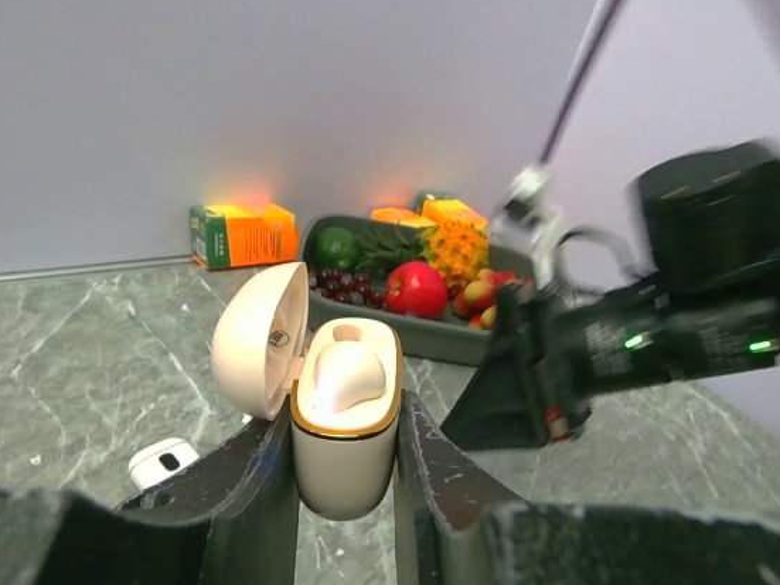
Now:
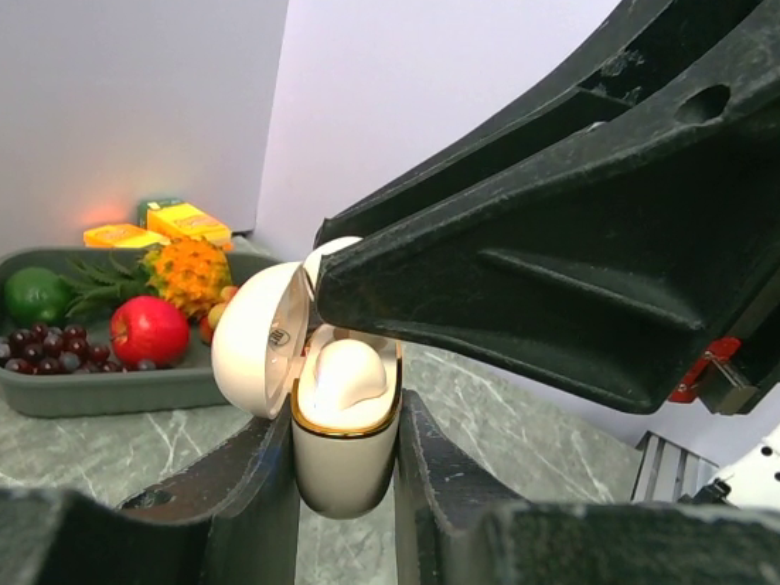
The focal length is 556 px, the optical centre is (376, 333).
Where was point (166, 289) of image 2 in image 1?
[434, 262]
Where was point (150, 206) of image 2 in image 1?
[428, 197]
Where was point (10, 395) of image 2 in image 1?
[312, 314]
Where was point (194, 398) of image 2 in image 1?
[443, 352]
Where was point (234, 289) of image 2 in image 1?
[490, 272]
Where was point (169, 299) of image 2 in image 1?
[435, 270]
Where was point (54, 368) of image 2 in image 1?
[346, 301]
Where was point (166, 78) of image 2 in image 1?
[466, 89]
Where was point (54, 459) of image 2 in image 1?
hidden
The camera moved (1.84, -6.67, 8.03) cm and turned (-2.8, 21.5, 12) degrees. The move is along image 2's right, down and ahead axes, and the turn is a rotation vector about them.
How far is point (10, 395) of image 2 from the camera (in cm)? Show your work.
Same point in image 1: (312, 314)
Lens distortion: small
With the camera's turn undone = (312, 314) rotated by (2.8, -21.5, -12) degrees = (75, 322)
Parallax in y = 322 - 395 = -73 px
Pixels from centre = 322 - 333 = -11 px
Depth = (focal length · move down - pixels from centre · move ahead) / parallax = (556 · (-6.67) - (-11) · 8.03) / (-73) = (-3708.52 - (-88.33)) / (-73) = -3620.19 / (-73) = 49.6 cm
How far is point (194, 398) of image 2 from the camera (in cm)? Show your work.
Same point in image 1: (443, 352)
Lens distortion: small
With the camera's turn undone = (443, 352) rotated by (2.8, -21.5, -12) degrees = (232, 333)
Parallax in y = 333 - 398 = -65 px
Pixels from centre = 333 - 333 = 0 px
Depth = (focal length · move down - pixels from centre · move ahead) / parallax = (556 · (-6.67) - 0 · 8.03) / (-65) = (-3708.52 - 0) / (-65) = -3708.52 / (-65) = 57.1 cm
